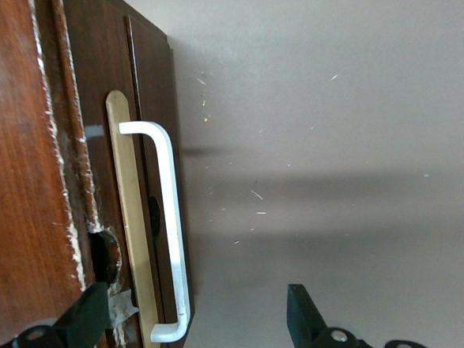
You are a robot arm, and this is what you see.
The lateral and vertical move bringing the gripper in line with the handle at (x=170, y=226) is 1.9 centimetres to the left and 2.8 centimetres up.
